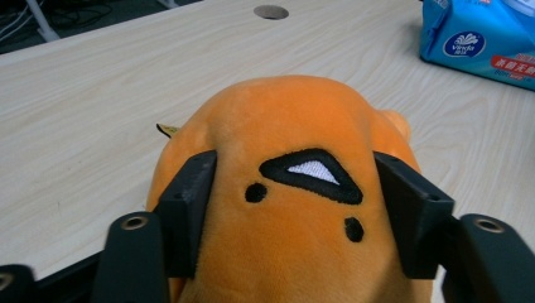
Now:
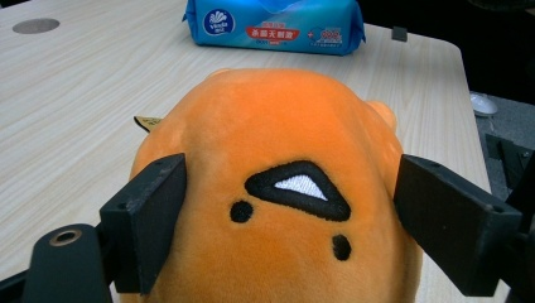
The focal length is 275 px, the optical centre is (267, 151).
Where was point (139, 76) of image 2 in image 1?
[377, 83]
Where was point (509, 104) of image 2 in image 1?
out of view
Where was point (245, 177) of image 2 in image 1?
moved
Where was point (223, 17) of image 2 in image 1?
[474, 40]
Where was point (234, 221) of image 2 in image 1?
moved
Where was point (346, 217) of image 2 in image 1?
moved
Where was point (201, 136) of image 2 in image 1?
moved
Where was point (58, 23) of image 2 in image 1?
[288, 12]
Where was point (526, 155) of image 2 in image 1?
out of view
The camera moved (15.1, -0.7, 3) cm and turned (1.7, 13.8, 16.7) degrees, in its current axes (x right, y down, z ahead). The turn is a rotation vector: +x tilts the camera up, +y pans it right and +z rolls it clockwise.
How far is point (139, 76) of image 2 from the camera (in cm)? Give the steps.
In image 1: (377, 83)
Lens distortion: small
Corrected for the turn = (377, 83) rotated by (-1.7, -13.8, -16.7) degrees = (285, 77)
Disparity in x = 285 - 139 = 146 px
Pixels from centre = 285 - 267 = 18 px
Depth = (focal length * move right - pixels from centre * move ahead) / disparity = (275 * 15.1 - 18 * 3) / 146 = (4152.5 - 54) / 146 = 4098.5 / 146 = 28.1 cm
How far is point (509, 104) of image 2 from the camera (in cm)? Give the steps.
In image 1: out of view, so can't triangulate
Depth: about 141.5 cm
